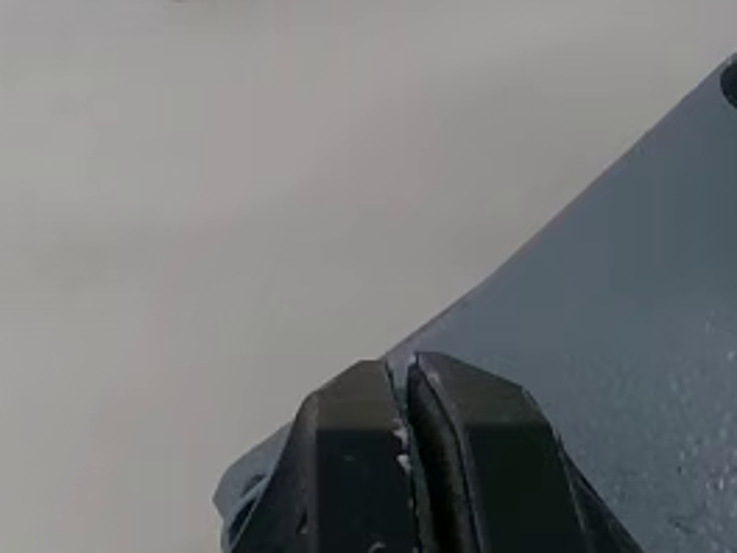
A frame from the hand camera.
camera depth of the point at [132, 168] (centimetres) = 19.7
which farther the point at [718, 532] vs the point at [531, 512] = point at [718, 532]
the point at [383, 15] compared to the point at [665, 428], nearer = point at [665, 428]
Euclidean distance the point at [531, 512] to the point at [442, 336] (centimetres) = 4.6
